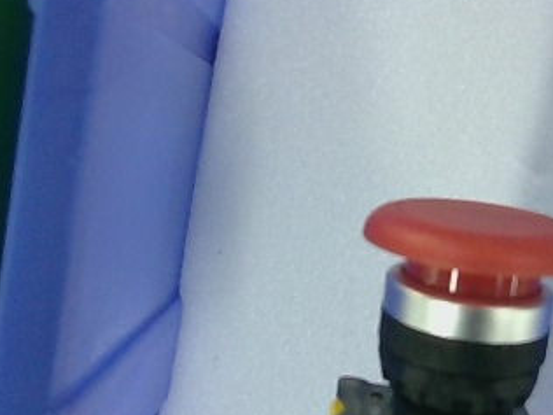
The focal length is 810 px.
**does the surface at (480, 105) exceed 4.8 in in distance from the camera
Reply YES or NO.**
YES

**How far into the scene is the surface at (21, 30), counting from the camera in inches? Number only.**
8.4

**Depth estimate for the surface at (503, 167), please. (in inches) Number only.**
9.7

